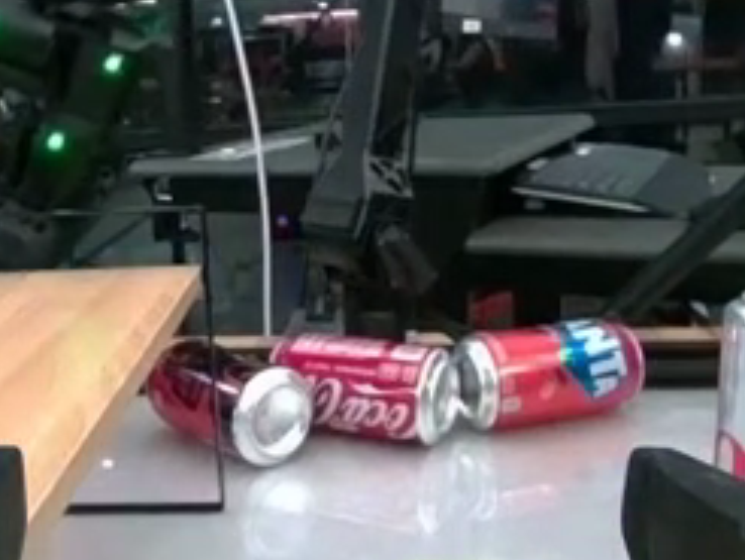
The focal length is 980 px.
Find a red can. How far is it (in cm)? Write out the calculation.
Location: (540, 376)
Opposite edges: (458, 385), (642, 362)
Apparent span = √((642 − 458)² + (385 − 362)²) = 185 px
True span ≈ 13.2 cm
Distance = focal length × true span ÷ apparent span = 980 × 13.2 ÷ 185 = 69.9 cm
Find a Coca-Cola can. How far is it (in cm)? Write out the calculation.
Location: (386, 382)
Opposite edges: (356, 435), (369, 339)
Apparent span = √((369 − 356)² + (435 − 339)²) = 97 px
True span ≈ 6.5 cm
Distance = focal length × true span ÷ apparent span = 980 × 6.5 ÷ 97 = 65.7 cm
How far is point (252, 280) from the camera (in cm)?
121.6
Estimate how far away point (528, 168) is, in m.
1.182
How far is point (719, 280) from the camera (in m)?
0.891
